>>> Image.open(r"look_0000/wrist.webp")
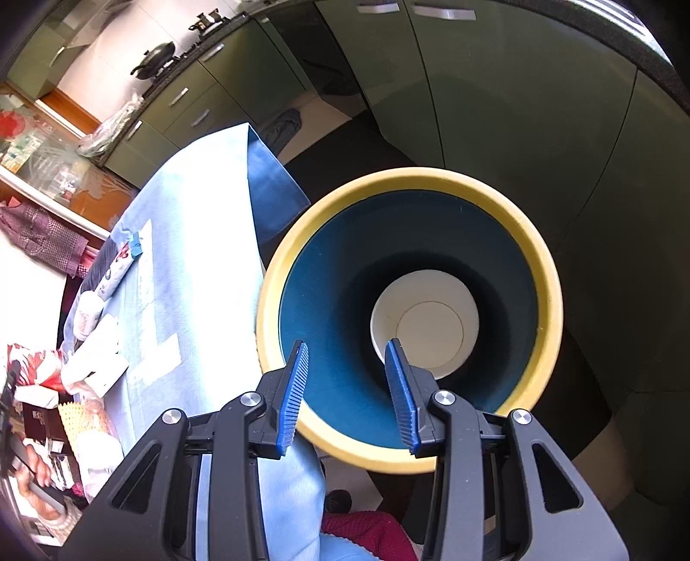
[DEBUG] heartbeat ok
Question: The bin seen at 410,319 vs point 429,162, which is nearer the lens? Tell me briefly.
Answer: The closer one is the bin seen at 410,319.

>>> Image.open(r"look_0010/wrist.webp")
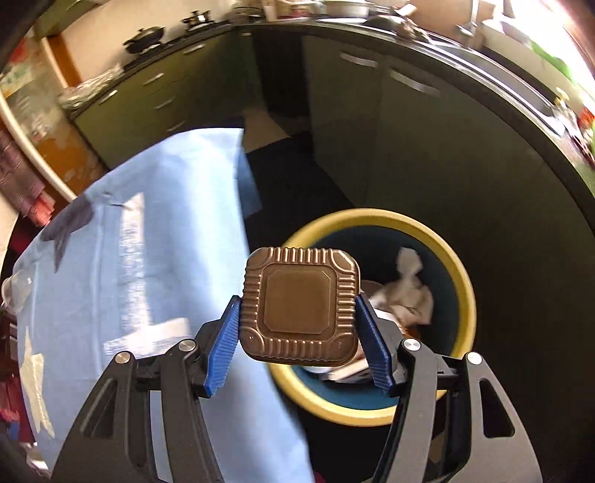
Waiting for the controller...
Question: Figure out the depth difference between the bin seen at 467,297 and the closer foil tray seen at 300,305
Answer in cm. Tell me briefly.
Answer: Looks like 8.3cm.

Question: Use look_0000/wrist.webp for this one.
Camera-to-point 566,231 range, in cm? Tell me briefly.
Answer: Its depth is about 36.0cm.

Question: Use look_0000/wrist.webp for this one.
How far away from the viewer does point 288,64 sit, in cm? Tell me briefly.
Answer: It's about 118.6cm away.

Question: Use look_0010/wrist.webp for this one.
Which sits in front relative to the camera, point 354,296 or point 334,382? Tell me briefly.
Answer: Should be point 354,296.

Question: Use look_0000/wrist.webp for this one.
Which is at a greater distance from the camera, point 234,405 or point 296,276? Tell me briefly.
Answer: Point 296,276 is further.

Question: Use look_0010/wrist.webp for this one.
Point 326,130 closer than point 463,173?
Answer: No

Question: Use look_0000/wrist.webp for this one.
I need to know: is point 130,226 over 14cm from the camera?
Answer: Yes

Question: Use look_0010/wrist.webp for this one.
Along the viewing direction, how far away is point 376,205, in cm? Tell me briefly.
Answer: That's 78.7cm.

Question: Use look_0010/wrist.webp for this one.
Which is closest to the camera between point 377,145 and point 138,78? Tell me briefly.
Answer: point 377,145

